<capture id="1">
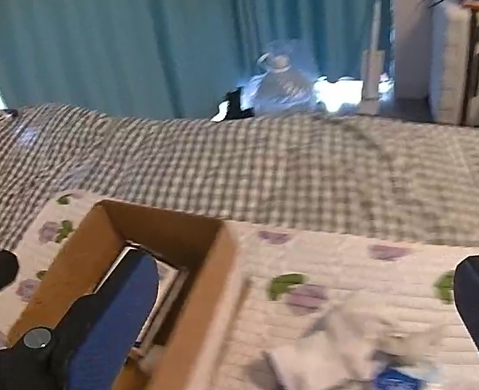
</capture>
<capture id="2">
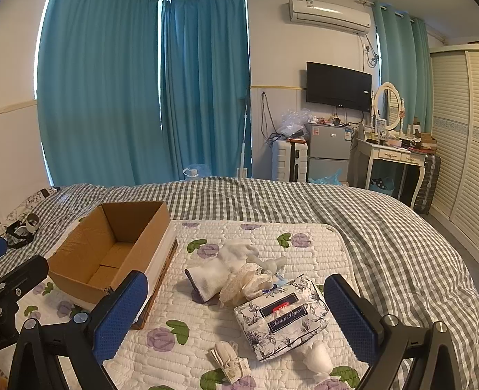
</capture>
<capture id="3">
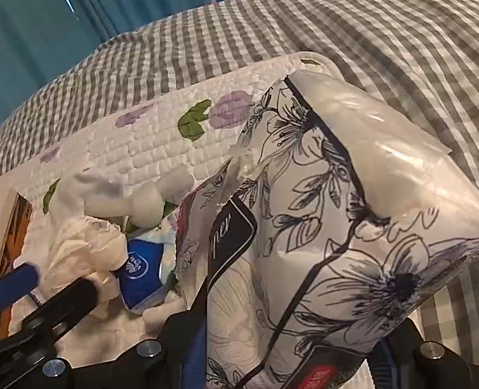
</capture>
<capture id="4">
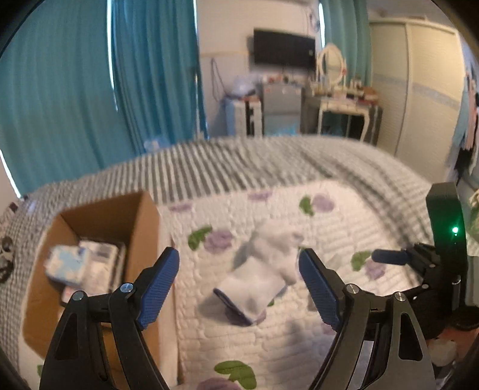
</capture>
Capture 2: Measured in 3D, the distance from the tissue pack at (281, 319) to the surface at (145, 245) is 22 cm.
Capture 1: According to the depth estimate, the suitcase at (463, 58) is 145 cm from the camera.
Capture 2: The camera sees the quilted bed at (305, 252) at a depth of 40 cm.
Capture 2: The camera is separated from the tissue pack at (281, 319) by 22 cm.
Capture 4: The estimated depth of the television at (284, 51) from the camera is 151 cm.
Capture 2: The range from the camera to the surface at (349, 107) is 184 cm.
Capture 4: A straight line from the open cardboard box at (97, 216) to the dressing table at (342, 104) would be 211 cm long.
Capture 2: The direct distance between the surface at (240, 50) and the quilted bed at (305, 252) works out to 219 cm.
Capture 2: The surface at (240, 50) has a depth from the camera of 186 cm.
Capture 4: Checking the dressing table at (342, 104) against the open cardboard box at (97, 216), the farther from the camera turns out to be the dressing table.
